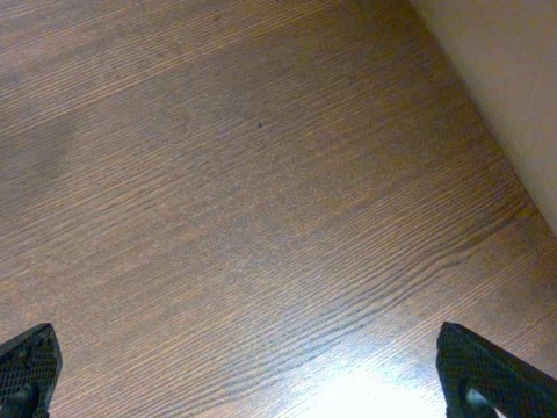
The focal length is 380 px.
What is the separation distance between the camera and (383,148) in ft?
1.175

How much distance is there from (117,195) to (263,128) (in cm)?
13.8

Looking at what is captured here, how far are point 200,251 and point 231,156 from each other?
0.086 m

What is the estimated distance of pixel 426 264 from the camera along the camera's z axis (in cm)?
34.6

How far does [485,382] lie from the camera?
0.251 ft

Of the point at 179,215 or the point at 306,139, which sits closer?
the point at 179,215

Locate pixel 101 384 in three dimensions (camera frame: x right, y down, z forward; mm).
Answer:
(-131, 130, 265)

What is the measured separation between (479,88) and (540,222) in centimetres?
14.0

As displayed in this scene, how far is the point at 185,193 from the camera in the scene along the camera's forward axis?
30.6 cm

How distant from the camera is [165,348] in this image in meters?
0.281

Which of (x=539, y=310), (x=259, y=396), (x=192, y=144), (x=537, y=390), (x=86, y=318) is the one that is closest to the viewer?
(x=537, y=390)

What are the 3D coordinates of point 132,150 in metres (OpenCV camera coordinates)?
(-0.122, -0.049, 0.303)

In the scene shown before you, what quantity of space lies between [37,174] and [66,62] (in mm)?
101

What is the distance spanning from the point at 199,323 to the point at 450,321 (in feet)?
0.711

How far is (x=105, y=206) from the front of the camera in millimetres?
289

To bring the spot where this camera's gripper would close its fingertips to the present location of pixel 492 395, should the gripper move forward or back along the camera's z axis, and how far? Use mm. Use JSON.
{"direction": "back", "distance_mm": 20}

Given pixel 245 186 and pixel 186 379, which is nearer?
pixel 186 379

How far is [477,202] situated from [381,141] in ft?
0.353

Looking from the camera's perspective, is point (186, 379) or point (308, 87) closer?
point (186, 379)

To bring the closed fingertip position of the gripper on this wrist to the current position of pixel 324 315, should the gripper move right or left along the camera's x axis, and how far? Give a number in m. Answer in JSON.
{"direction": "right", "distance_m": 0.047}

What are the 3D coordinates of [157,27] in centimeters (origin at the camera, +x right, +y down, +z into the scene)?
(-11.0, -16.4, 32.8)

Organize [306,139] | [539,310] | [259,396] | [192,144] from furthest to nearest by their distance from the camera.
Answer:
1. [539,310]
2. [306,139]
3. [192,144]
4. [259,396]

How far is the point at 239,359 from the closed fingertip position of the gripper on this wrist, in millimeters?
216

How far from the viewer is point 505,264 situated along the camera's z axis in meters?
0.365

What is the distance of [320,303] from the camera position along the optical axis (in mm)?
316

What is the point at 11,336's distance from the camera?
256 millimetres

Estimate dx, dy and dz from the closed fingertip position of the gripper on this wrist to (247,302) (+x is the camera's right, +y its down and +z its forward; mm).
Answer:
(-15, 41, 208)
